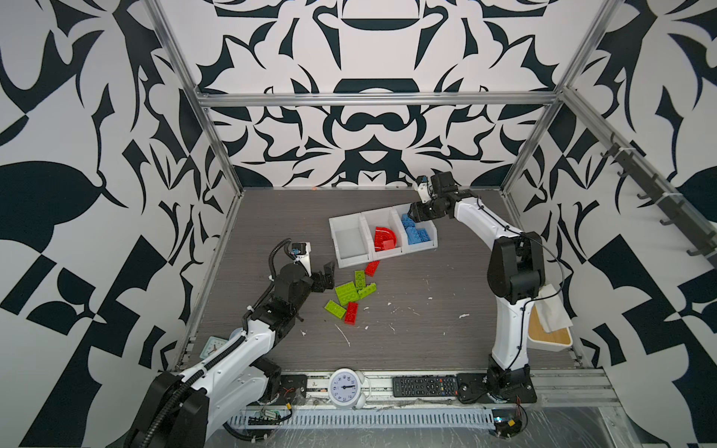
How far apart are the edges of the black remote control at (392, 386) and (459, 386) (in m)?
0.179
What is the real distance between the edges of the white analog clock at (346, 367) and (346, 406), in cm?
8.6
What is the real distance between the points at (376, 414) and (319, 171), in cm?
88.6
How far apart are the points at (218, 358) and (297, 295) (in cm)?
20.6
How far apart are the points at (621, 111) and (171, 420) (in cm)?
117.7
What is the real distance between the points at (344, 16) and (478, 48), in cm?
40.7
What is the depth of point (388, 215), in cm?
108.1
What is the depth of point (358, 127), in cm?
106.4
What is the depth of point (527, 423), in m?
0.705
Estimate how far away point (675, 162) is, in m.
0.614
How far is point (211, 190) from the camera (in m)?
1.070
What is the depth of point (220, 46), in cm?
84.1
